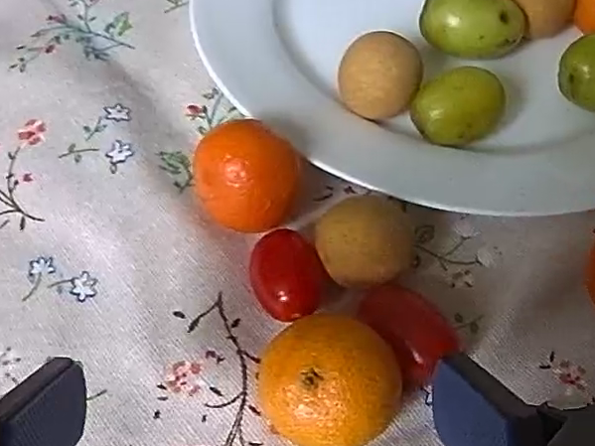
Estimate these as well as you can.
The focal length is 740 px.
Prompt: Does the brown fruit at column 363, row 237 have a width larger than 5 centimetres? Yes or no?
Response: No.

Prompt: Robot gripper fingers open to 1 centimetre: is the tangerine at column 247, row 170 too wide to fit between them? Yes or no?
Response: Yes.

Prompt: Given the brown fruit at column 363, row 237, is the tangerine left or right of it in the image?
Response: Left.

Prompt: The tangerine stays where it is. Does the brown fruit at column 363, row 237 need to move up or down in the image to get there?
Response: Up.

